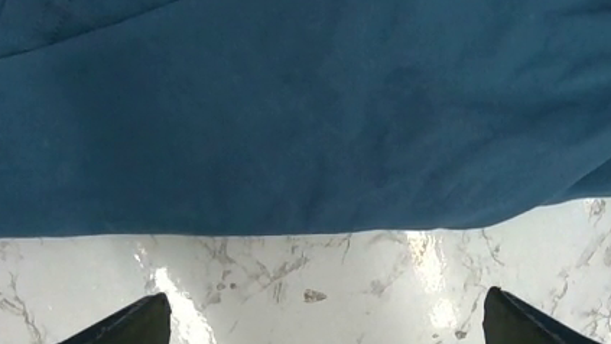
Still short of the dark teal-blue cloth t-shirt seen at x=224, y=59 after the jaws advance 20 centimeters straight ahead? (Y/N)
N
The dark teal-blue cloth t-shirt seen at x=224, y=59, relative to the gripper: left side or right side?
Left
